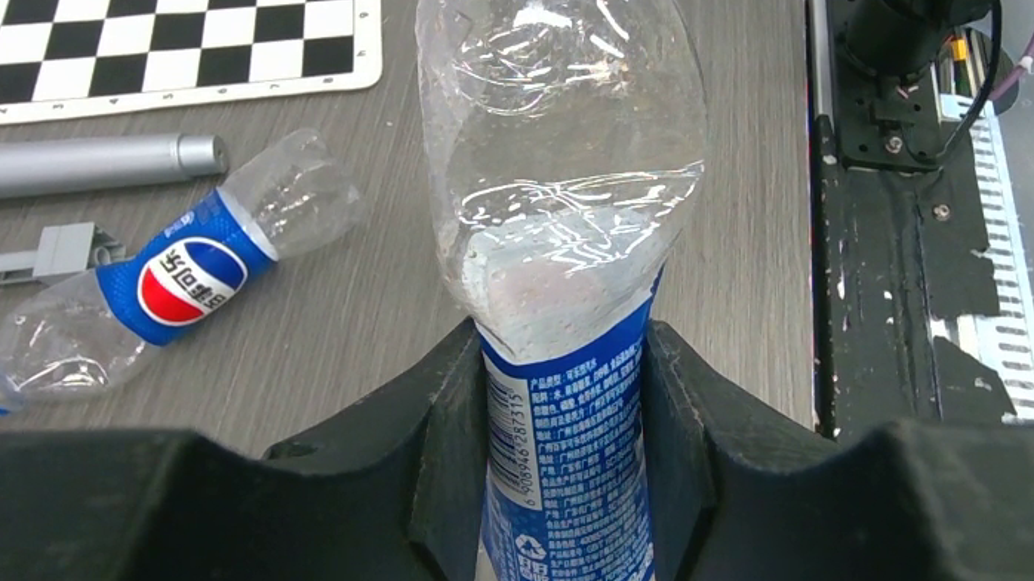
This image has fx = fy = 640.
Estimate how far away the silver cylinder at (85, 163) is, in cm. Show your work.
Real size ≈ 3.2 cm
Edges: (85, 138), (87, 190)
Size in pixels = √((87 - 85)² + (190 - 138)²) = 52 px
Depth = focal length · real size / size in pixels = 640 · 3.2 / 52 = 39.4 cm
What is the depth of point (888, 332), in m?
0.386
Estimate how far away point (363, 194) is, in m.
0.419
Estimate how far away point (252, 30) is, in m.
0.476
